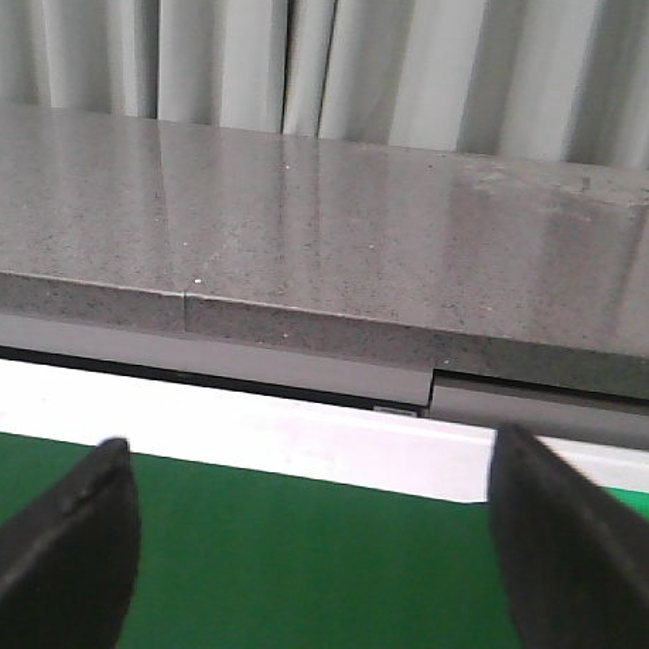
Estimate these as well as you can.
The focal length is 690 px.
distance from fingertips to the green conveyor belt @ (x=259, y=557) ... 29.2 cm
